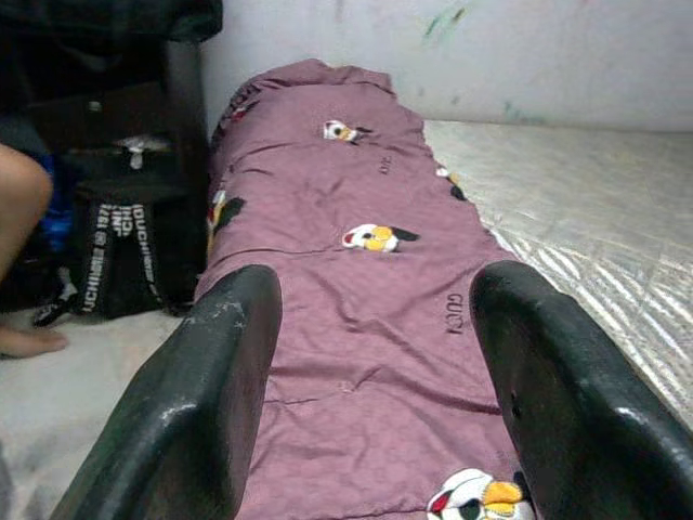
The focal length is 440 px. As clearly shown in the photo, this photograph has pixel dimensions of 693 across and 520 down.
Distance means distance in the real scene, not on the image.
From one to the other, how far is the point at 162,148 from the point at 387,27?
736 millimetres

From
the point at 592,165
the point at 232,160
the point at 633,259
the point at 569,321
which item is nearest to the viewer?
the point at 569,321

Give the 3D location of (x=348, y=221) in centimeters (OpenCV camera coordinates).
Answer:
(-0.4, -7.0, 81.9)

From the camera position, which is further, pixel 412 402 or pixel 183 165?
pixel 183 165

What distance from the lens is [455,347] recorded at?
57.8 centimetres

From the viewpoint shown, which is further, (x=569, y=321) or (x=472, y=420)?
(x=472, y=420)

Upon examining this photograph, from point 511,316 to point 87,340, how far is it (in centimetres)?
120.6

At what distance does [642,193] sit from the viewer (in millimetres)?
1111

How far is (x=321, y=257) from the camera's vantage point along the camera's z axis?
72.6 cm

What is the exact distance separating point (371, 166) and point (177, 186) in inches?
18.96

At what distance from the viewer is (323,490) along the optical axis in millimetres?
414

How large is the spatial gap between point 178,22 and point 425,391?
868 millimetres

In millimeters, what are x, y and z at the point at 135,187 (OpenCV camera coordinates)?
(-510, -169, 1042)

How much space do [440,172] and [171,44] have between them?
0.644 meters

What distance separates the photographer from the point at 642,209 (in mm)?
1030

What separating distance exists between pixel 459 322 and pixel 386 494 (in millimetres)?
272

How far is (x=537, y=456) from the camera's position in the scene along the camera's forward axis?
0.240 ft

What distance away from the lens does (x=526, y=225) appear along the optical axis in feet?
2.996

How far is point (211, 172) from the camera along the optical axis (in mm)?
1212

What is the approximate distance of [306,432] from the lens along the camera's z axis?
45.9 centimetres

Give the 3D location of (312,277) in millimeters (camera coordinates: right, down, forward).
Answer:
(-58, 29, 671)

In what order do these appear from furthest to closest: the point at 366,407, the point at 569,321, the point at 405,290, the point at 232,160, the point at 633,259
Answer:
the point at 232,160
the point at 633,259
the point at 405,290
the point at 366,407
the point at 569,321

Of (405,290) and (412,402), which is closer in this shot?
(412,402)
